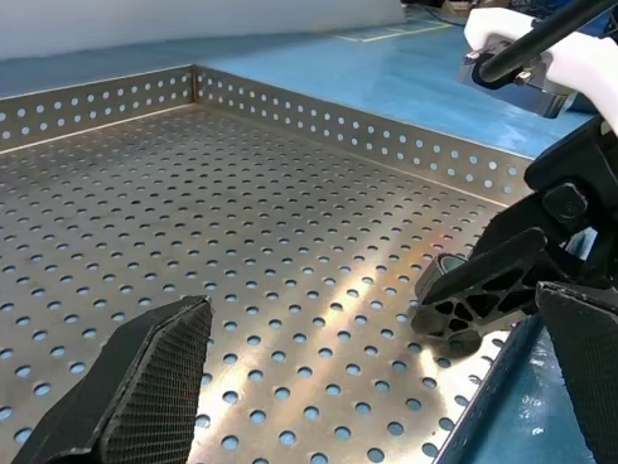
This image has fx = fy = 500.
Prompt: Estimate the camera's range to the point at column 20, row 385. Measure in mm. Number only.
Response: 209

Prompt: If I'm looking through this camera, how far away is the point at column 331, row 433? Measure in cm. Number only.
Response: 19.3

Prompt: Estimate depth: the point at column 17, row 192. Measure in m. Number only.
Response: 0.345

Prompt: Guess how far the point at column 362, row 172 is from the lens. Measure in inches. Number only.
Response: 15.8

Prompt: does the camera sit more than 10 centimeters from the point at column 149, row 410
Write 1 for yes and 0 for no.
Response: 0

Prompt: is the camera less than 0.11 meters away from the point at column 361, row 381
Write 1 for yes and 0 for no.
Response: 0

